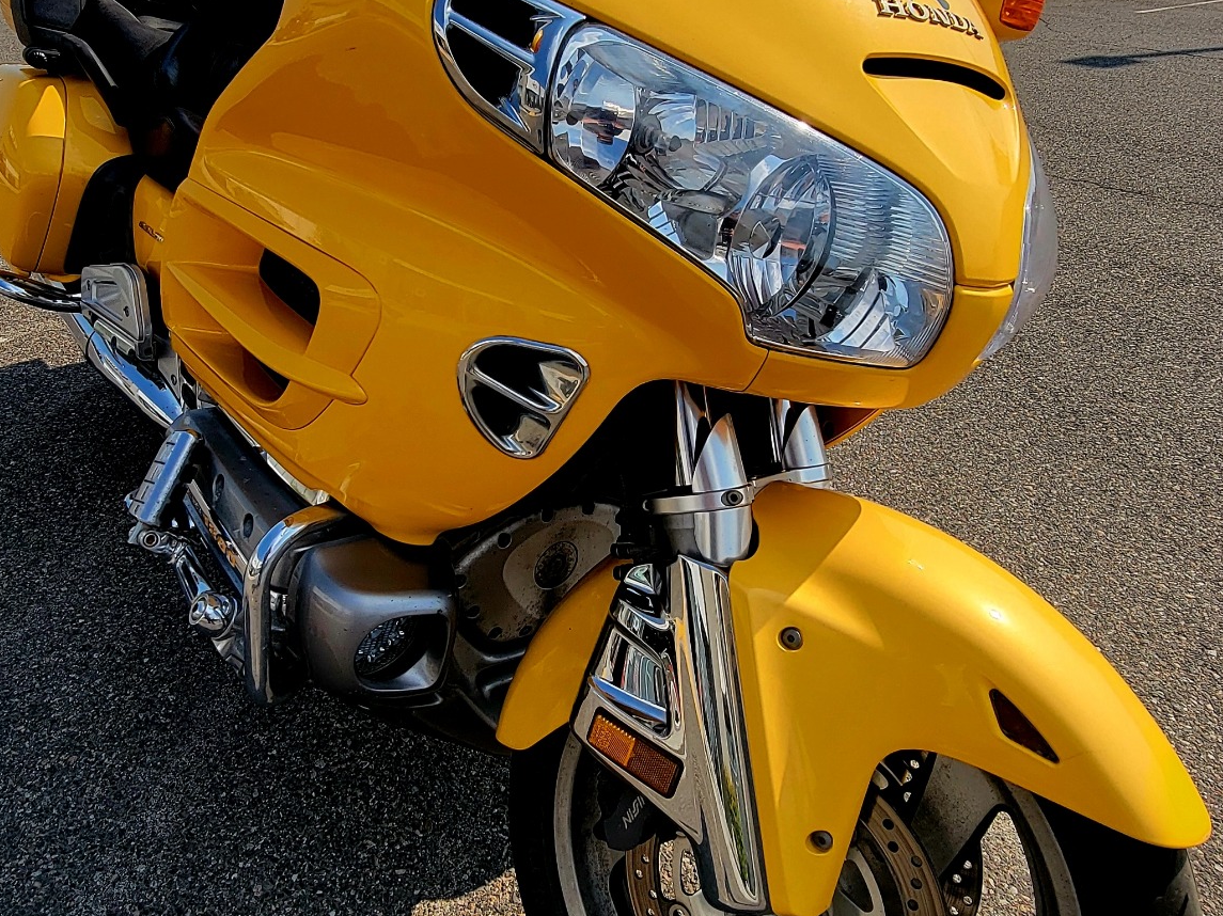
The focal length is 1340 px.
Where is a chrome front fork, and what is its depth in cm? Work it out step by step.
Position in the image: (693, 646)
Edge pixels: (705, 396), (705, 893)
Size in pixels = 893 - 396 = 497 px
Actual size ≈ 41.1 cm
Distance = focal length × actual size / size in pixels = 1340 × 41.1 / 497 = 110.8 cm
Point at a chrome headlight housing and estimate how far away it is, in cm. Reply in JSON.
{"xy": [709, 175], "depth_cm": 103.4}
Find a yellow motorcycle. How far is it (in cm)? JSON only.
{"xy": [591, 332], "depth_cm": 110.9}
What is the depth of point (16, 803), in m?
1.634
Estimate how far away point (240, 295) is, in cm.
151.4
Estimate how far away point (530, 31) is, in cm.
108.1
